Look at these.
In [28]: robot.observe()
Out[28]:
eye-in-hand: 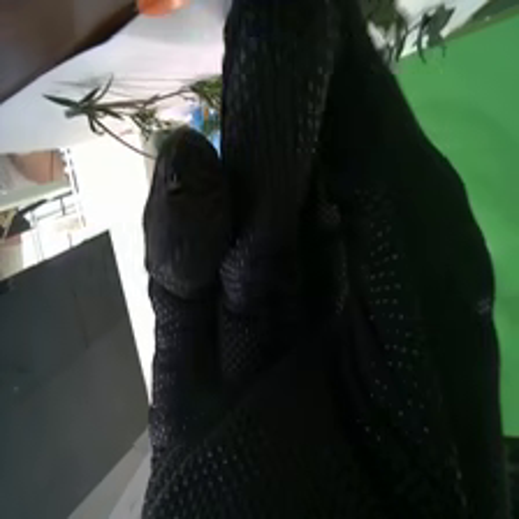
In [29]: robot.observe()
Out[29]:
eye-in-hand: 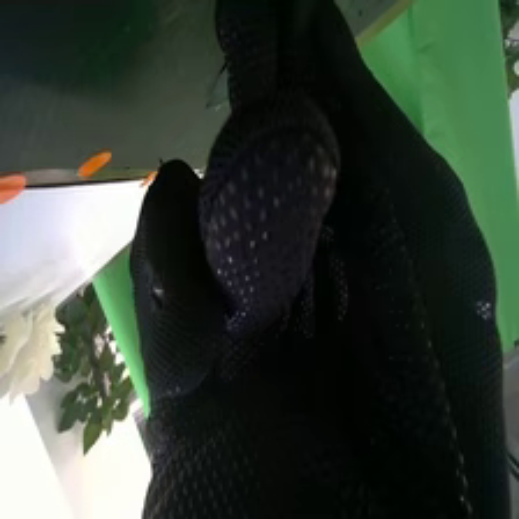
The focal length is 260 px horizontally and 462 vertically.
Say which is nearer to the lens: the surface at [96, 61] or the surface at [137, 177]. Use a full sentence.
Depth-wise, of the surface at [96, 61] and the surface at [137, 177], the nearer is the surface at [96, 61].
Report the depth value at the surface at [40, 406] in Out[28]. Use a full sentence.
The camera sees the surface at [40, 406] in Out[28] at a depth of 58.5 cm.
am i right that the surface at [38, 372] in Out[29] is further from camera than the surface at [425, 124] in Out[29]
No.
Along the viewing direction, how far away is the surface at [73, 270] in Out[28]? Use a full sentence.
In camera coordinates, the surface at [73, 270] in Out[28] has a depth of 65.2 cm.
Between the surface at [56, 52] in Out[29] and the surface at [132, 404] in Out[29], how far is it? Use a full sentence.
As the crow flies, the surface at [132, 404] in Out[29] to the surface at [56, 52] in Out[29] is 401.1 cm.
